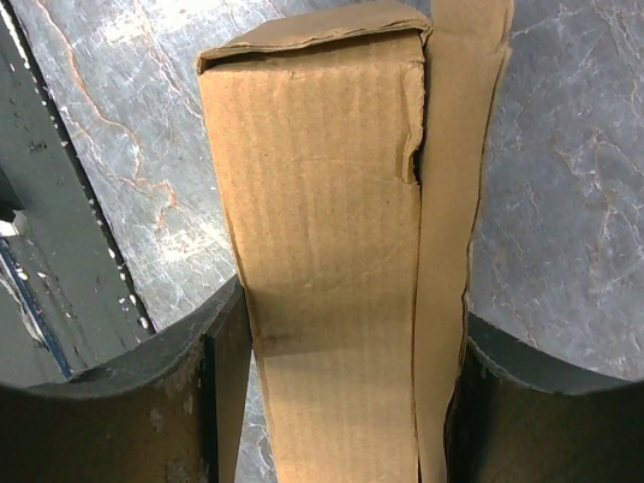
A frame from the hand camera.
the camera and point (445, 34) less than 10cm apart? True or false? true
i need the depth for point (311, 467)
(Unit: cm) 15.6cm
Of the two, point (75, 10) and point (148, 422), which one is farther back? point (75, 10)
